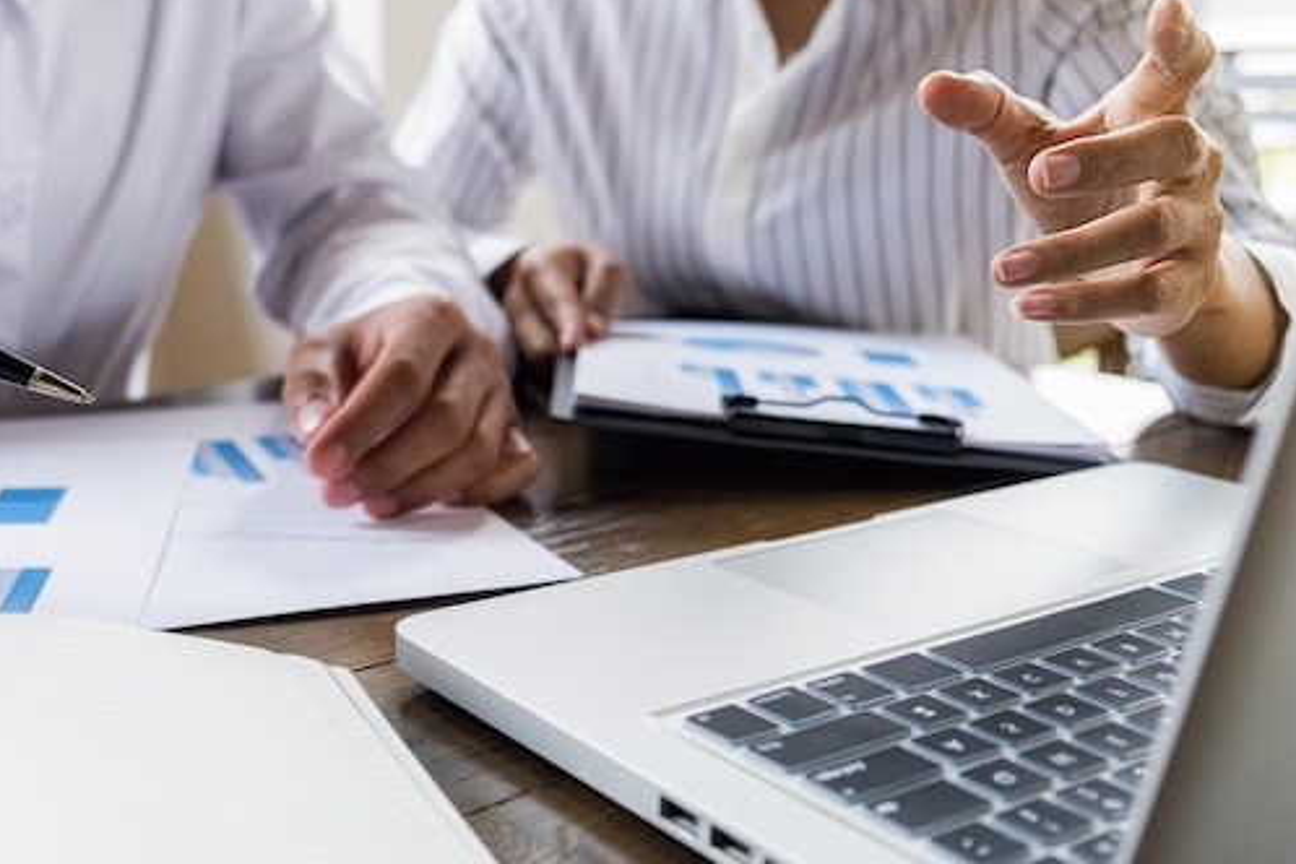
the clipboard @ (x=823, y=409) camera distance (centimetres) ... 87.0
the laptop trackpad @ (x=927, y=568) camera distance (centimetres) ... 69.3
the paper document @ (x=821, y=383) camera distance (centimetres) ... 91.2
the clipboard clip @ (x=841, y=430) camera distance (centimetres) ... 85.3
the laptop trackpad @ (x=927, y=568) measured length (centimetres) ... 12.6
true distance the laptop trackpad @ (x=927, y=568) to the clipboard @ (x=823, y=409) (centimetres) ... 18.4
